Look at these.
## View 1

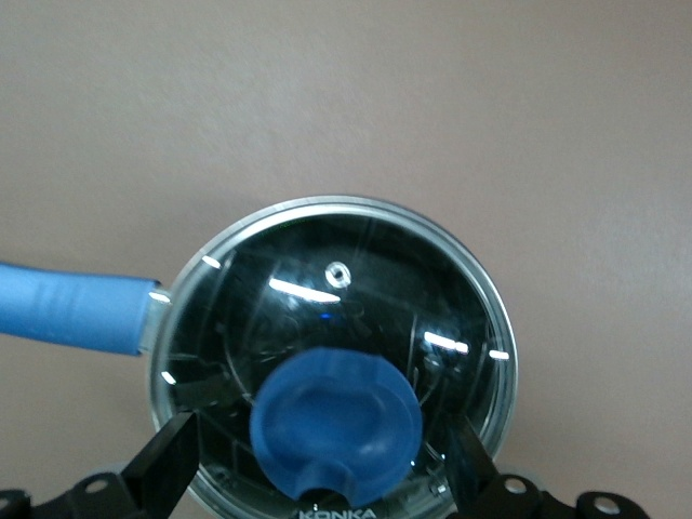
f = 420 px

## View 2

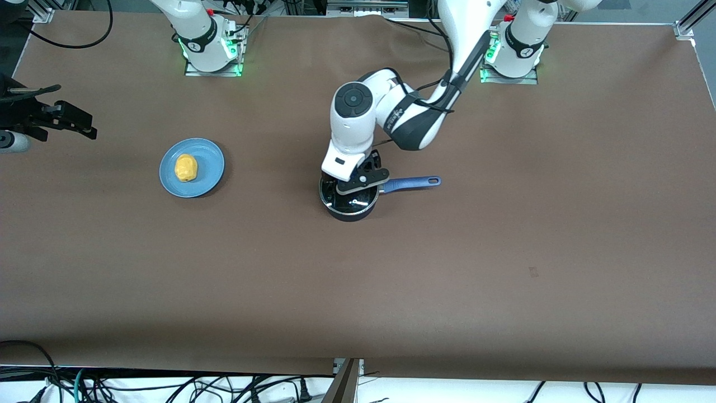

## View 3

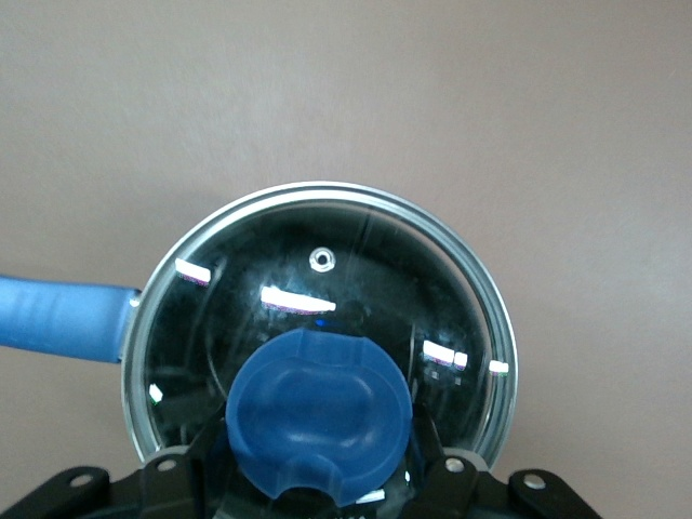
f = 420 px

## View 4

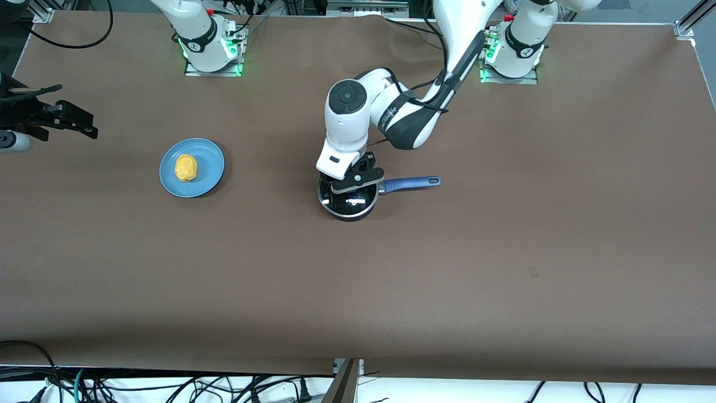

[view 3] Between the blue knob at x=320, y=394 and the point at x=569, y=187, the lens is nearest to the blue knob at x=320, y=394.
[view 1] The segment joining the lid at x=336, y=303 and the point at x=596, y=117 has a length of 23 cm.
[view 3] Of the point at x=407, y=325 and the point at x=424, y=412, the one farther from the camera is the point at x=407, y=325.
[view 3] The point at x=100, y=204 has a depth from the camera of 28 cm.
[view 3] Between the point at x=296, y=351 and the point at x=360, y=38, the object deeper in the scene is the point at x=360, y=38.
